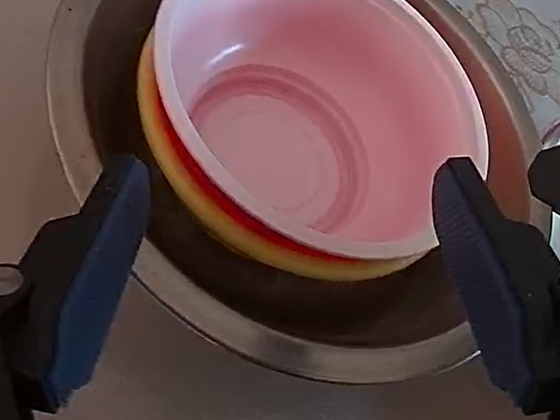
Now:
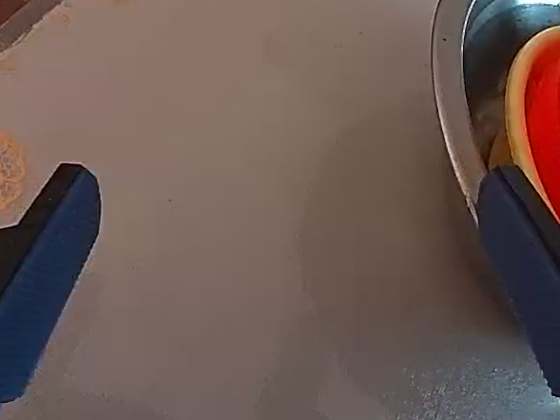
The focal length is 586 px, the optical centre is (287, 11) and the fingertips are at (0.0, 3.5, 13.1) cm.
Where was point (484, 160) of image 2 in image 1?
[97, 147]
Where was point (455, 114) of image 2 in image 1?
[65, 96]
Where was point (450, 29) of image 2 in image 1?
[77, 5]
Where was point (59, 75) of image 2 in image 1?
out of view
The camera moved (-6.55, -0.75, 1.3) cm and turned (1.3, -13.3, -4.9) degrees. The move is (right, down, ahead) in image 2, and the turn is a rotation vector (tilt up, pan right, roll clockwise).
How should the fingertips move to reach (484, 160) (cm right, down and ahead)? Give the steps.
Match in image 1: (97, 147)
Lens distortion: too large to triangulate
Depth ≈ 15.2 cm
Right of the camera ≈ 5.4 cm
Down from the camera ≈ 4.1 cm
From the fingertips = (right, down, depth) - fingertips = (5.4, 4.1, 15.2) - (0.0, 3.5, 13.1) = (5.4, 0.6, 2.1) cm
Between the fingers? no
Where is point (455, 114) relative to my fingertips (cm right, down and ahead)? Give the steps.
Match in image 1: (65, 96)
Lens distortion: too large to triangulate
Depth ≈ 13.7 cm
Right of the camera ≈ 4.1 cm
Down from the camera ≈ 2.5 cm
From the fingertips = (right, down, depth) - fingertips = (4.1, 2.5, 13.7) - (0.0, 3.5, 13.1) = (4.1, -1.0, 0.6) cm
Between the fingers? maybe
